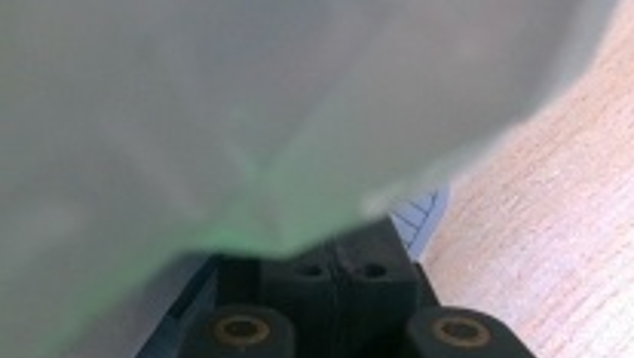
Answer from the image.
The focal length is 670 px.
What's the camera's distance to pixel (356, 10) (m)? 0.132 m
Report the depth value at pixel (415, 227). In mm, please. 116 mm
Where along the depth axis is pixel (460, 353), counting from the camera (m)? 0.069 m
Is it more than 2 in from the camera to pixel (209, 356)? yep
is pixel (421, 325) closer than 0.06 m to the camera nope
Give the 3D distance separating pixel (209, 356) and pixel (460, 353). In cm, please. 2.6 cm
